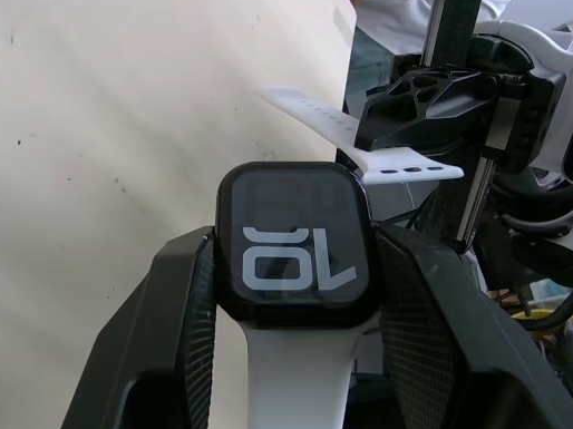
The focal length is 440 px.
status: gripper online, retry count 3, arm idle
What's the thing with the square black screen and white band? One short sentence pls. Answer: It's a smartwatch.
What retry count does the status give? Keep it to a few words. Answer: 3 retries
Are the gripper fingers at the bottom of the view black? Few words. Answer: Yes, they're black.
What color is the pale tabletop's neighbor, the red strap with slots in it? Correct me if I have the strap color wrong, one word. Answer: White
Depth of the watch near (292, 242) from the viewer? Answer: It's 0.092 metres away.
